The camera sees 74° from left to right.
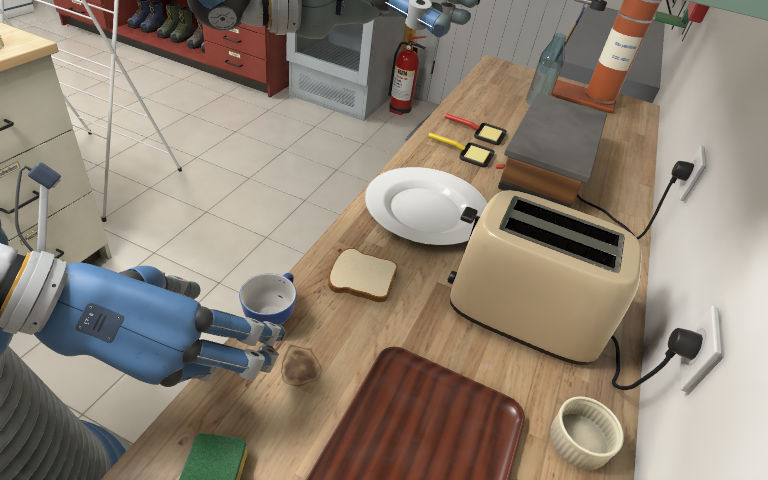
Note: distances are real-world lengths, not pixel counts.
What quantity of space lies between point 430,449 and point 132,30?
12.637ft

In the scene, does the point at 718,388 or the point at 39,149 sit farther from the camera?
the point at 39,149

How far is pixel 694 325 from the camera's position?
0.72 m

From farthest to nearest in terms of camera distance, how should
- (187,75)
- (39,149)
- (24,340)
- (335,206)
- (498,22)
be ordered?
(187,75)
(498,22)
(335,206)
(24,340)
(39,149)

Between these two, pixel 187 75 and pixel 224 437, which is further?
pixel 187 75

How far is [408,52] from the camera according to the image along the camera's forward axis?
3157 millimetres

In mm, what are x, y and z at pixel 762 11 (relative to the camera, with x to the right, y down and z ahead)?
(307, -185, 414)

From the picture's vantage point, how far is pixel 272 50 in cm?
313.9

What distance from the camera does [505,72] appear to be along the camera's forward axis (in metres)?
1.76

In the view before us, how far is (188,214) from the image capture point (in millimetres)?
2368

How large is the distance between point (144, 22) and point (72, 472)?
3.38m

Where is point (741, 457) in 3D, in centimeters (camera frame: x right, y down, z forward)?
(34.0, 20.7, 48.5)

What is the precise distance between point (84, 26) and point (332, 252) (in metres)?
3.77

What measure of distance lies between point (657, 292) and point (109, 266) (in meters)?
1.97

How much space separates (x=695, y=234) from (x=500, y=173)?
19.42 inches

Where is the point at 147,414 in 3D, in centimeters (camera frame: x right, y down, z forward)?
(-75.6, 55.7, 163.0)

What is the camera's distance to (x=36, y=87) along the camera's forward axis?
152.6cm

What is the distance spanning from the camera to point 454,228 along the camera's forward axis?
106.6 cm

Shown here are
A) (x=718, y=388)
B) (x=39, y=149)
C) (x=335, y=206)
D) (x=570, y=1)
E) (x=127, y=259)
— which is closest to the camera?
(x=718, y=388)

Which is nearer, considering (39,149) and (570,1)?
(39,149)

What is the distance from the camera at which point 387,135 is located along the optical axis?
3.15 meters

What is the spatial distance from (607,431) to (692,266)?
11.79 inches

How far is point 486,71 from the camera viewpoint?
5.719 feet
